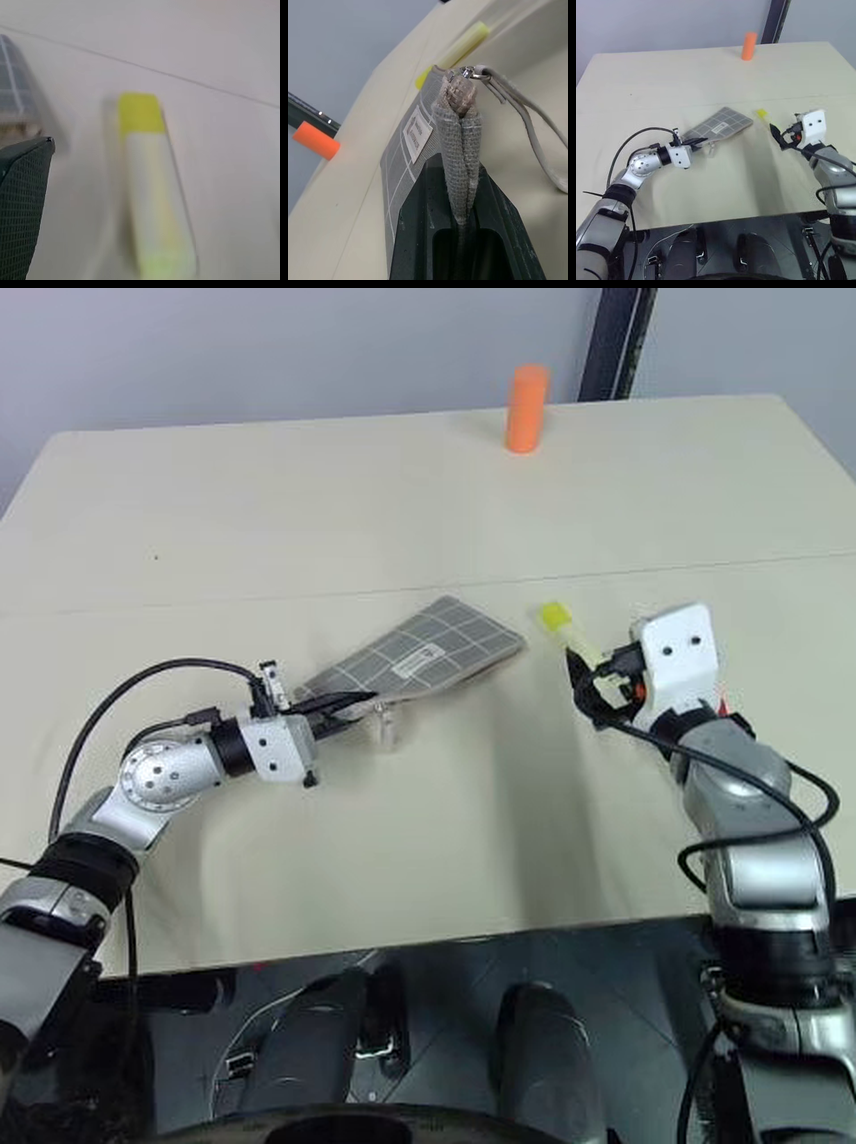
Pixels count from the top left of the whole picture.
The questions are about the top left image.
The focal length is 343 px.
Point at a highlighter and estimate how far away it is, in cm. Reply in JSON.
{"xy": [153, 183], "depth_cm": 17.8}
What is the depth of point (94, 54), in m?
0.28
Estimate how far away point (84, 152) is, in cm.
19.5
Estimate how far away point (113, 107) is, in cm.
23.1
